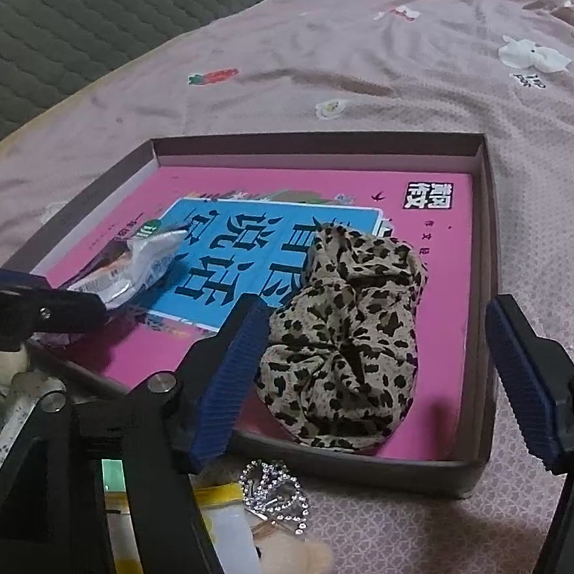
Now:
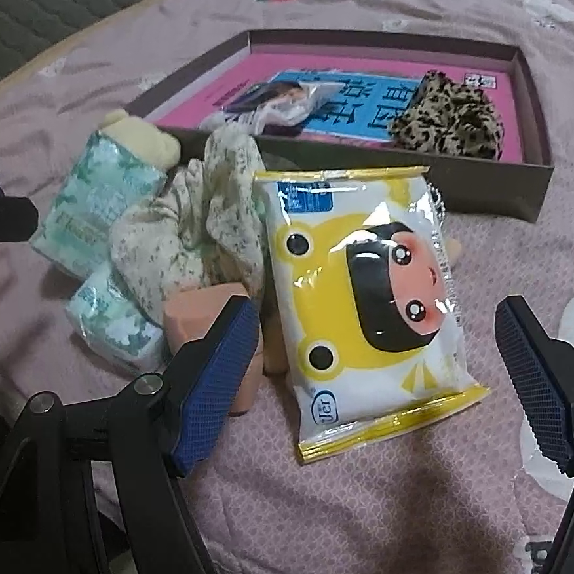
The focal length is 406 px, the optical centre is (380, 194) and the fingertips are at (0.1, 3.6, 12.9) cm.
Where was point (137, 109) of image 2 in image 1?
[22, 263]
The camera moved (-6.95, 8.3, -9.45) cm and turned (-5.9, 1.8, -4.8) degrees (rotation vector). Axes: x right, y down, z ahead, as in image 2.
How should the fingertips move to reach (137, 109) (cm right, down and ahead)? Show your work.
Same point in image 1: (22, 263)
Lens distortion: too large to triangulate
Depth by eye ≈ 28.0 cm
Right of the camera ≈ -19.6 cm
Down from the camera ≈ -6.9 cm
Offset = (right, down, depth) - fingertips = (-19.6, -6.9, 28.0) - (0.1, 3.6, 12.9) = (-19.7, -10.5, 15.1) cm
If I closed now, would that point be between the fingertips? no
